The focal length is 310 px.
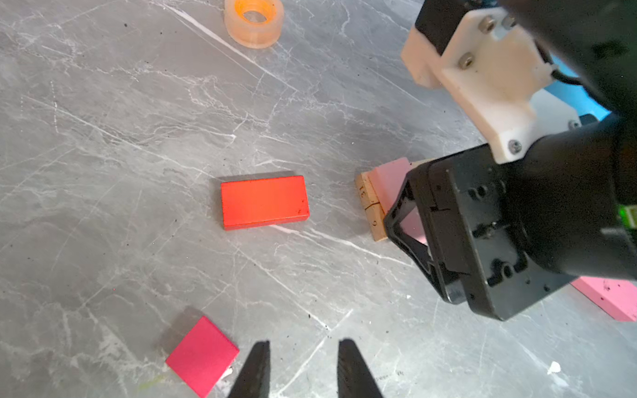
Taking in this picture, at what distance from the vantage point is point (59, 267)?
0.189 m

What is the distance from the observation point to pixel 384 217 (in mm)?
225

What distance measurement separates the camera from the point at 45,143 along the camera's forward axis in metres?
0.205

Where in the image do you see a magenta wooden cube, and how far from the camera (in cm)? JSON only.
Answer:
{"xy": [201, 355], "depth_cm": 18.3}

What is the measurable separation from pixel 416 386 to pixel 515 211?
0.481 ft

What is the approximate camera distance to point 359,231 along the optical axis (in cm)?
24.7

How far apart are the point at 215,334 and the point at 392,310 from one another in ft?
0.410

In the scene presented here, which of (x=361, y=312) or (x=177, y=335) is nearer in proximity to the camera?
(x=177, y=335)

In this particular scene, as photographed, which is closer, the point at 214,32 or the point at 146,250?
the point at 146,250

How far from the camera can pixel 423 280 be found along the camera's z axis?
0.818 feet

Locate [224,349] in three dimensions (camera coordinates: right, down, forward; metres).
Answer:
(-0.056, 0.083, 0.188)

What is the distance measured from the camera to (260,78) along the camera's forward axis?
0.863 feet

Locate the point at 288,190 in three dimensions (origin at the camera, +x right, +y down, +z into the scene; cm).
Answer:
(-2.2, -0.6, 22.5)

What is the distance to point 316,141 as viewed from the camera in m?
0.260

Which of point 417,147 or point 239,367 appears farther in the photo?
point 417,147

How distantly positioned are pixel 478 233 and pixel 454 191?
0.019 metres

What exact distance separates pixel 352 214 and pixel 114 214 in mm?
170

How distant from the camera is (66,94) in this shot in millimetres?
218
